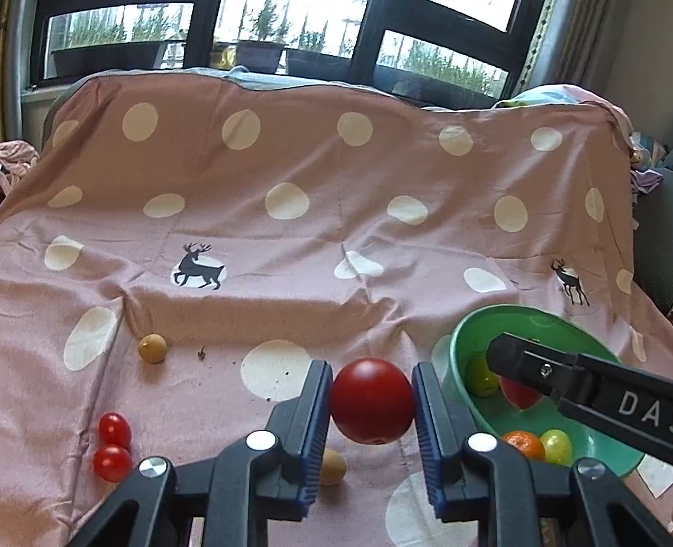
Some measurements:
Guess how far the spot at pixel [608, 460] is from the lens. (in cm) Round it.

22

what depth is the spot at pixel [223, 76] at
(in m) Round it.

0.57

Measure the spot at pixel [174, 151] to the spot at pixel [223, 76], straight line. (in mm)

165

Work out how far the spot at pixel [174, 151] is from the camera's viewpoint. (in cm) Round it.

55

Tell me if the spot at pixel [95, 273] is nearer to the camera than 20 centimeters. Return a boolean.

false

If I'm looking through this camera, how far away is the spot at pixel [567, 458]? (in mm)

232

